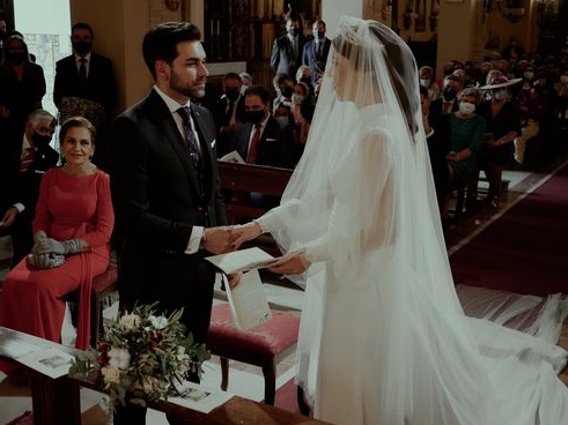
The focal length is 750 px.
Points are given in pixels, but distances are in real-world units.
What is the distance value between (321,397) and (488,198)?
593 cm

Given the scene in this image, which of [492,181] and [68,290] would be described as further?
[492,181]

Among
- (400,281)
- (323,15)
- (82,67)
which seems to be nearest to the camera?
(400,281)

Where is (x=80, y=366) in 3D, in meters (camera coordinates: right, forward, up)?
(-0.61, 2.26, -0.46)

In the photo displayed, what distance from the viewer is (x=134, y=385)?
215cm

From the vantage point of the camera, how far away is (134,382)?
2158 mm

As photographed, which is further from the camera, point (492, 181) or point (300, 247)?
point (492, 181)

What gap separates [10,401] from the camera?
3851mm

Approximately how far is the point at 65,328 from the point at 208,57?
29.7 ft

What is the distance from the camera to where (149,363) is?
2153mm

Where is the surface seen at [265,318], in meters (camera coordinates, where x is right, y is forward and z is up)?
(-0.07, 2.79, -0.39)

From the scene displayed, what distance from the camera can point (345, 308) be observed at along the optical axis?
2712 mm

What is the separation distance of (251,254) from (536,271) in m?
3.90

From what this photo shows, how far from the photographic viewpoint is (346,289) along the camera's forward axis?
2698mm

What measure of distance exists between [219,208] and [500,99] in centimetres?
576

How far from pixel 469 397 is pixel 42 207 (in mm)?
2558

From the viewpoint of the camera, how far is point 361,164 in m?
2.61

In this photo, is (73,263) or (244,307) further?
(73,263)

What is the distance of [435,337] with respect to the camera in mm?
2925

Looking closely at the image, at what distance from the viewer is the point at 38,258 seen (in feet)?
13.3

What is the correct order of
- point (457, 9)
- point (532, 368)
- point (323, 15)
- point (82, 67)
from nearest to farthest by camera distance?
point (532, 368) → point (82, 67) → point (323, 15) → point (457, 9)

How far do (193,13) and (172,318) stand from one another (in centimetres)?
632

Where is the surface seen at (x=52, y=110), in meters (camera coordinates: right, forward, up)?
(-2.96, 9.66, 1.31)
